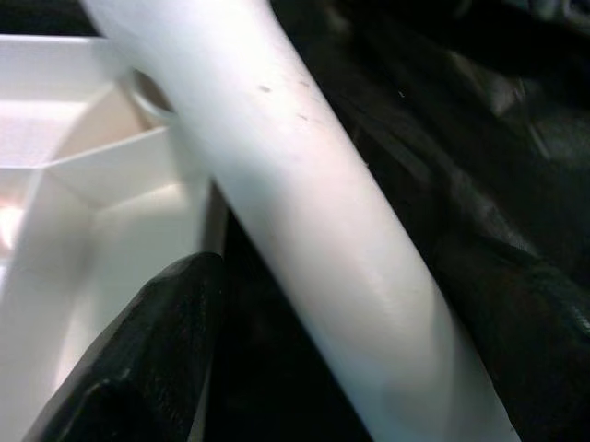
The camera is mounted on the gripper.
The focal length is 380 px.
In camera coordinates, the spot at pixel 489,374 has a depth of 3 in.
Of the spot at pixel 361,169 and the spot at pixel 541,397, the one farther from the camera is the spot at pixel 361,169.
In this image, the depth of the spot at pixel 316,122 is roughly 3 in.
